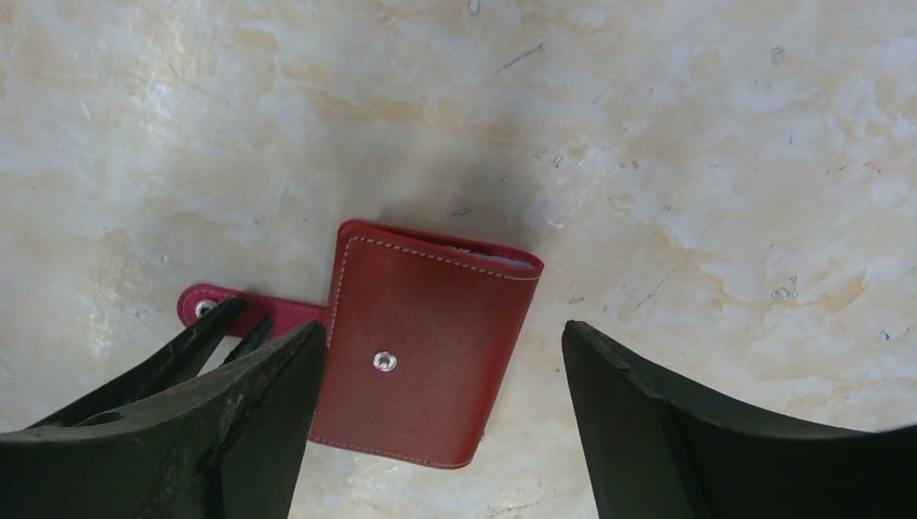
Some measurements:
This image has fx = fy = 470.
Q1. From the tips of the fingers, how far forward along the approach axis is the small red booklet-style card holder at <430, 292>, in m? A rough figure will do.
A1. 0.02 metres.

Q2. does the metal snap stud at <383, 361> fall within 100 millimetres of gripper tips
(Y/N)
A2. Y.

